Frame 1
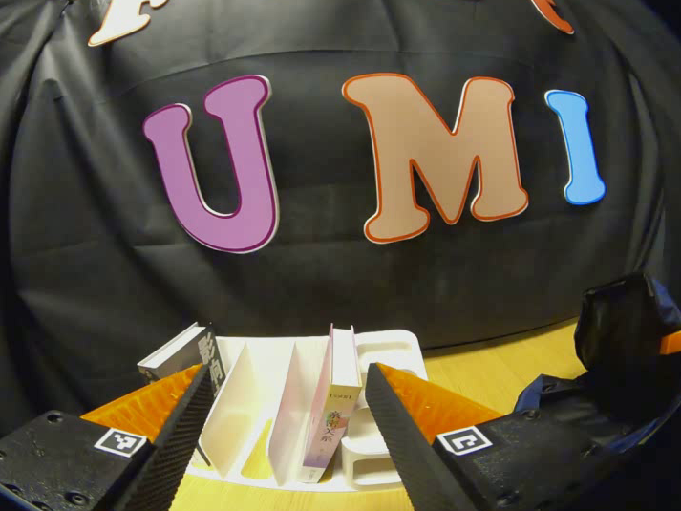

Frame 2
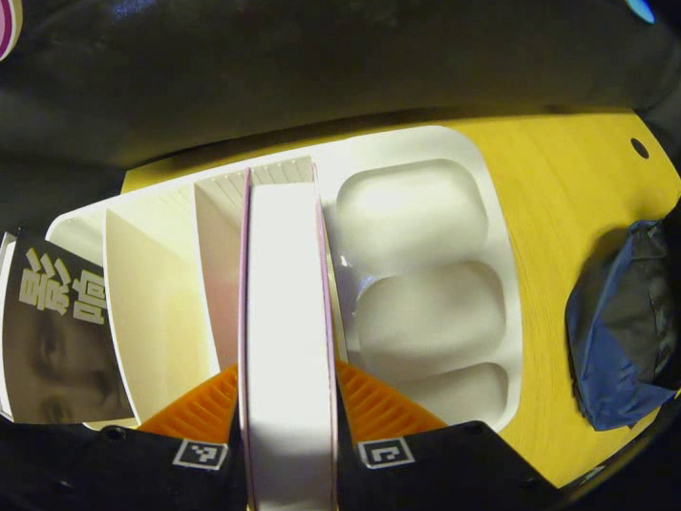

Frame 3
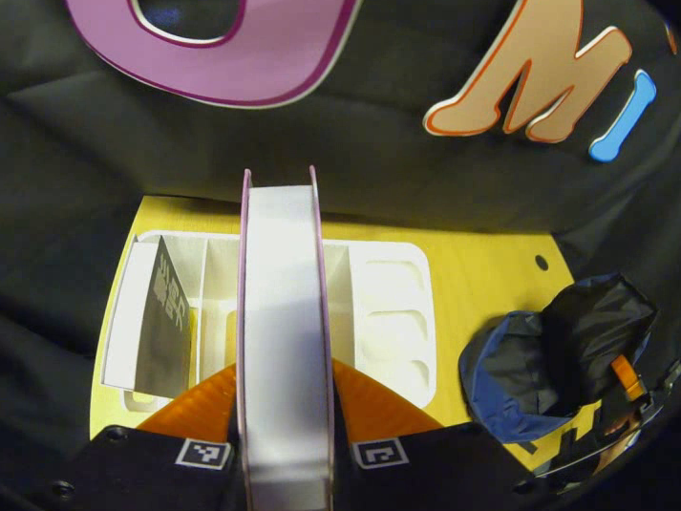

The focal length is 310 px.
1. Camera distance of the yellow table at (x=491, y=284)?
64.9 centimeters.
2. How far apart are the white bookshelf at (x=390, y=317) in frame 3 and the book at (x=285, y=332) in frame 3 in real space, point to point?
26.0 centimeters.
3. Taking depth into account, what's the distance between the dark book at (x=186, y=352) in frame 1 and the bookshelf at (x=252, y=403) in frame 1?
19.5 centimeters.
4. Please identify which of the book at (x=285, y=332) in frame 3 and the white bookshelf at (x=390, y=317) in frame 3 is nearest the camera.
The book.
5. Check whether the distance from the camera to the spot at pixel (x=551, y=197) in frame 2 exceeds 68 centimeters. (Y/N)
N.
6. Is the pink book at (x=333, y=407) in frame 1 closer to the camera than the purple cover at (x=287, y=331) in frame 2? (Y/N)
N.
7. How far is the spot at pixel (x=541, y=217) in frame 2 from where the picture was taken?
35.4 centimeters.
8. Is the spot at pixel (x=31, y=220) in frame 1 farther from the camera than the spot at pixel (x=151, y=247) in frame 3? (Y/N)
Y.
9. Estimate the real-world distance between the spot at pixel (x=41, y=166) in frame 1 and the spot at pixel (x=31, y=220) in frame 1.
13.3 centimeters.
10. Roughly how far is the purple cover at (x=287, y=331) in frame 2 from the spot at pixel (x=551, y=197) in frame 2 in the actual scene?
42.5 centimeters.
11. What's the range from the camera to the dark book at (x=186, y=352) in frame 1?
34.0 centimeters.
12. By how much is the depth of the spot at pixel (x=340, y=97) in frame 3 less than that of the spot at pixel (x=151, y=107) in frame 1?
16.1 centimeters.
